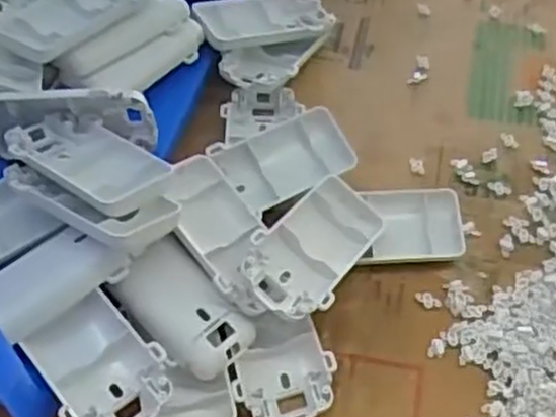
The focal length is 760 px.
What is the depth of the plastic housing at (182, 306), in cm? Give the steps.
Edge pixels: (136, 258), (231, 362)
Real size ≈ 7.4 cm
Size in the image = sqrt((231 - 136)^2 + (362 - 258)^2) = 141 px
Depth = focal length * real size / size in the image = 760 * 7.4 / 141 = 39.9 cm
